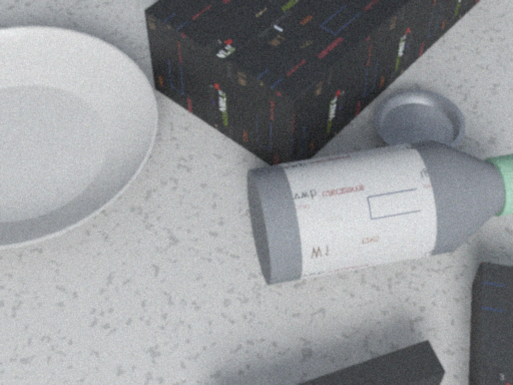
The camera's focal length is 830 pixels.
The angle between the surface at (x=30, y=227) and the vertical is 62 degrees.
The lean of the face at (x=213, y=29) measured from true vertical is 90 degrees.
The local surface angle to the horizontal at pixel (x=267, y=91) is 89 degrees.
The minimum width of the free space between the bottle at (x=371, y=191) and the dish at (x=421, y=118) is 0.020m.
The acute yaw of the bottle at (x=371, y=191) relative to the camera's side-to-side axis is 12 degrees.
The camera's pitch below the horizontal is 52 degrees.
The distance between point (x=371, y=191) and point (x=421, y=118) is 0.116m.
